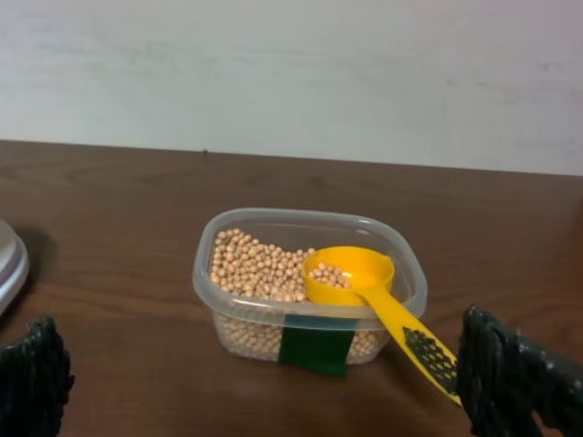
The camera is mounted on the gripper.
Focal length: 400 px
The yellow scoop lies at roughly 298 mm from the camera.
The side-to-side move that centers the gripper on the yellow scoop is 85 mm right.
Along where the gripper points, the separation between its tips and the container located at 252,319 is 122 mm.
